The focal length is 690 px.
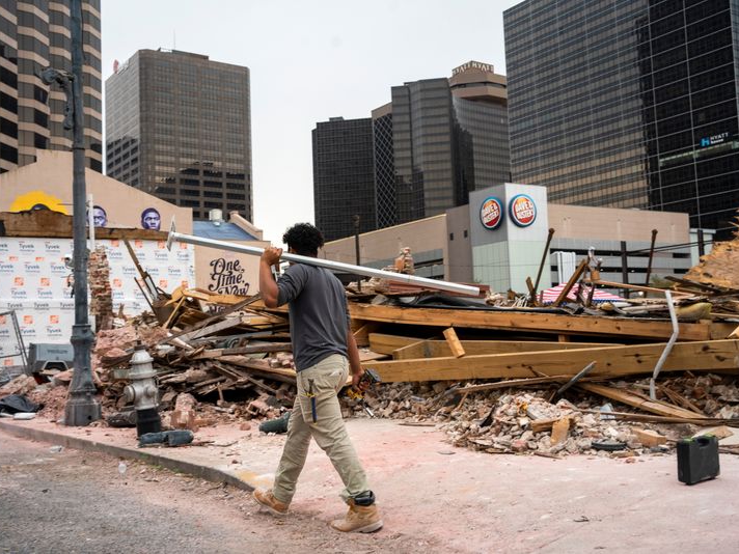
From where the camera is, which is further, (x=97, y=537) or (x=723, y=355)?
(x=723, y=355)

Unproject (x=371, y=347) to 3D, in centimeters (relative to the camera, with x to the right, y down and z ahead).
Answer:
(2, 105, 1030)

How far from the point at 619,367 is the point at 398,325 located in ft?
11.8

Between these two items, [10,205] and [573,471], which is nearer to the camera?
[573,471]

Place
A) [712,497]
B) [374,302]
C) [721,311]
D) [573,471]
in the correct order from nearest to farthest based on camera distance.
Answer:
[712,497] < [573,471] < [721,311] < [374,302]

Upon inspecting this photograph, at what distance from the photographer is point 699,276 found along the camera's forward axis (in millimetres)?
9804

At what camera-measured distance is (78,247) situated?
10.5 m

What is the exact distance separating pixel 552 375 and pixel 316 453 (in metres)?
2.89

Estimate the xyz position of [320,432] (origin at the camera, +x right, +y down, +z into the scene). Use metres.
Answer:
(-0.31, 0.98, 4.35)

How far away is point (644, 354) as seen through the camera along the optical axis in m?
7.61

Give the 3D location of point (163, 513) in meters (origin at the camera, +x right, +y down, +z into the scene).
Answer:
(-1.51, 1.73, 5.04)

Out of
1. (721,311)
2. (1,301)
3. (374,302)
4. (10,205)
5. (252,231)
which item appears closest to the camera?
(721,311)

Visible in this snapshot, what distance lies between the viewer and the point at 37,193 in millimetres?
43092

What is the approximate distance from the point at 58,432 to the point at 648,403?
7308mm

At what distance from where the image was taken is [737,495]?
4253 millimetres

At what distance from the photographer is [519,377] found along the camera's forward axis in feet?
26.6

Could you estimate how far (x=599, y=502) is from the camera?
441cm

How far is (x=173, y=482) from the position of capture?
6.17 meters

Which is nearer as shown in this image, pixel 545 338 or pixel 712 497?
pixel 712 497

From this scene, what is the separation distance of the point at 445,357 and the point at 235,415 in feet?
10.1

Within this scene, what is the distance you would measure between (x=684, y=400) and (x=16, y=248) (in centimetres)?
2179

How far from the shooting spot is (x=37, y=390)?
511 inches

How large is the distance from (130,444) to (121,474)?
1298 mm
